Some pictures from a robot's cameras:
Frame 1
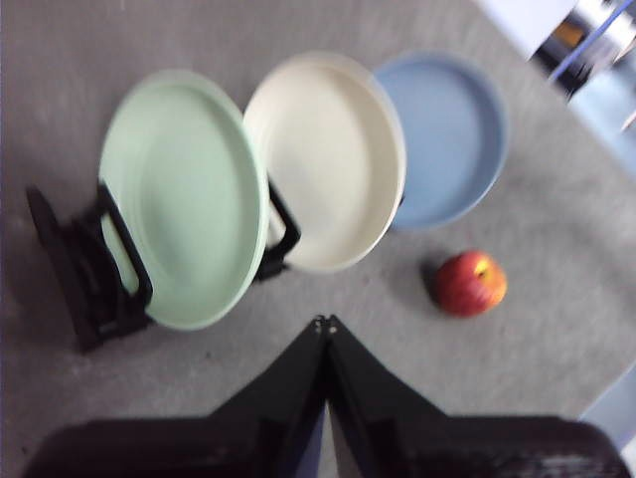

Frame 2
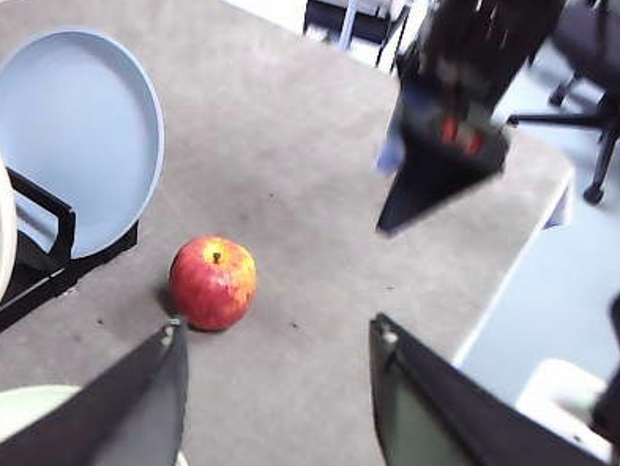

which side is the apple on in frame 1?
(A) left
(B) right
(B)
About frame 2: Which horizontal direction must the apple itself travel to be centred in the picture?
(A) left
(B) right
(B)
